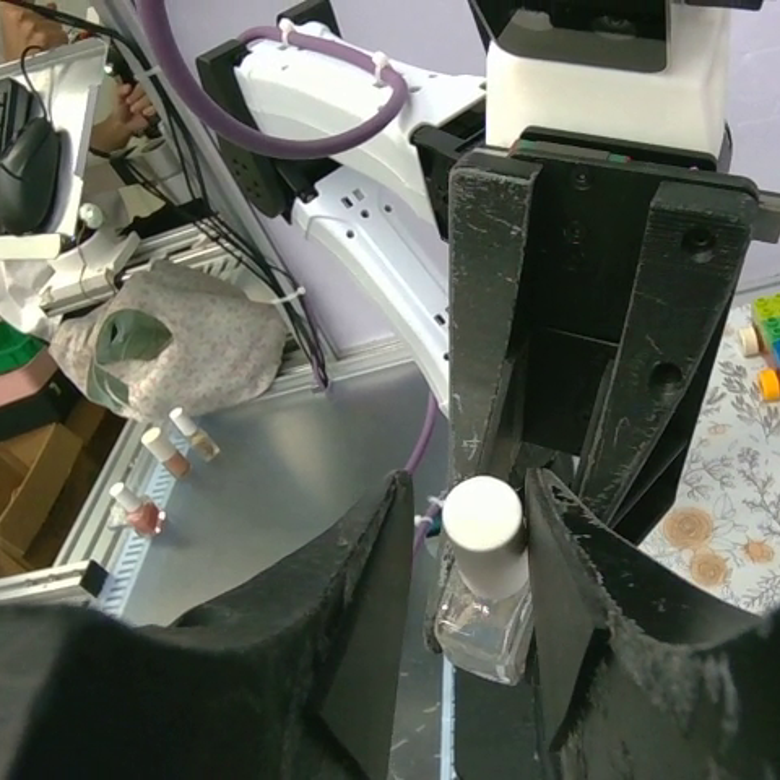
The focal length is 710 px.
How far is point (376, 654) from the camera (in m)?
0.088
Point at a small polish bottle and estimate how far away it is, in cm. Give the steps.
Position in the image: (156, 442)
Edges: (146, 431), (188, 473)
Span in pixels = sqrt((188 - 146)**2 + (473 - 431)**2) = 59 px
Physical span ~ 6.9 cm
Depth = focal length * physical span / span in pixels = 710 * 6.9 / 59 = 83.0 cm
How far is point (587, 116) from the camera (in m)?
0.172
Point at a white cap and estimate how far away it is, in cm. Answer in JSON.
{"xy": [481, 511], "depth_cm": 13.4}
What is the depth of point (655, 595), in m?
0.080
